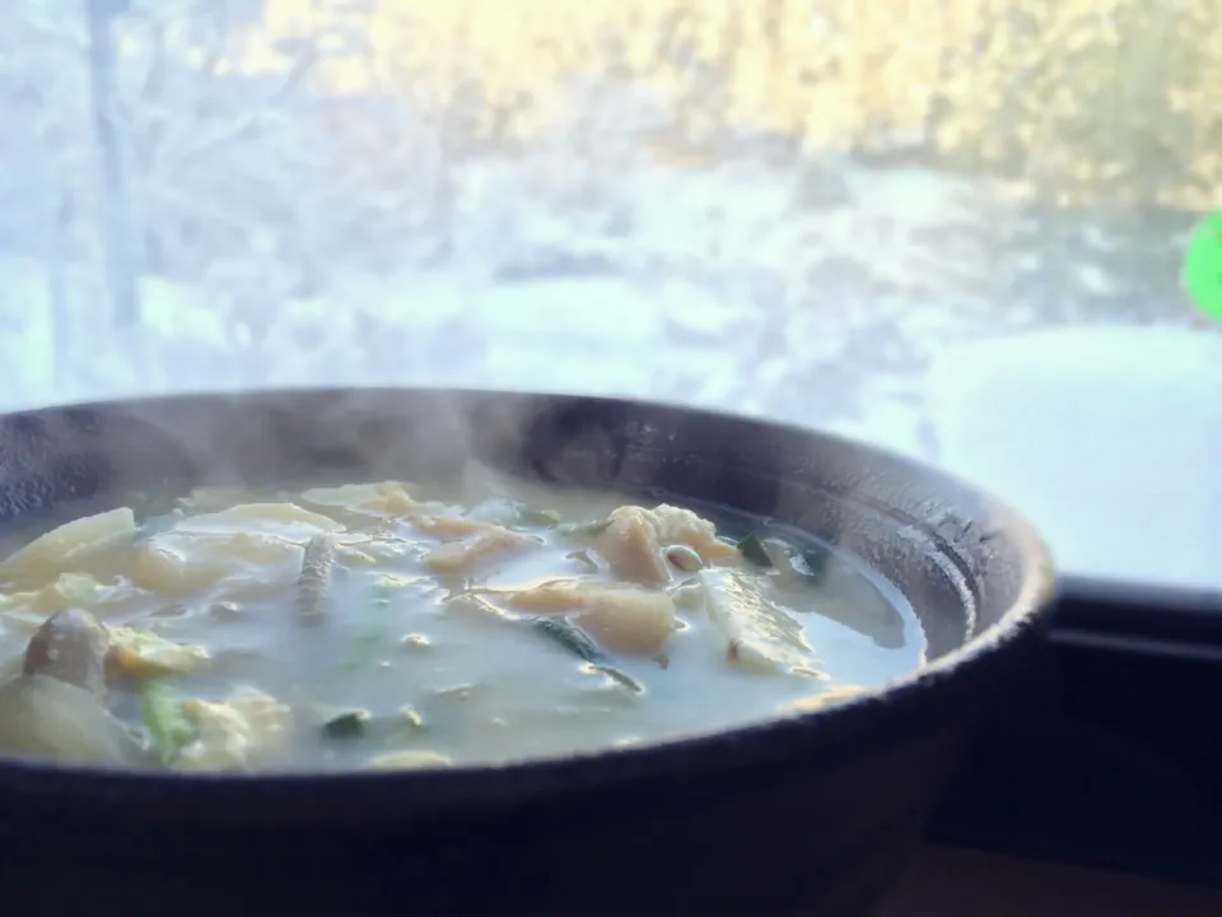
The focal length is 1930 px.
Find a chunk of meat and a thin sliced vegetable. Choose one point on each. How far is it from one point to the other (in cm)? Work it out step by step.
Chunk of meat: pixel (606, 613), depth ≈ 39.0 cm
Thin sliced vegetable: pixel (316, 578), depth ≈ 40.6 cm
Gap in the image plane ≈ 6.1 cm
Depth gap = 40.6 - 39.0 = 1.6 cm
Total distance = √(gap in the image plane² + depth gap²) = √(6.1² + 1.6²) = 6.3 cm
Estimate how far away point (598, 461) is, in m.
0.475
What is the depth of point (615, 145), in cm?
52.8
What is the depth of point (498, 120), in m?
0.537
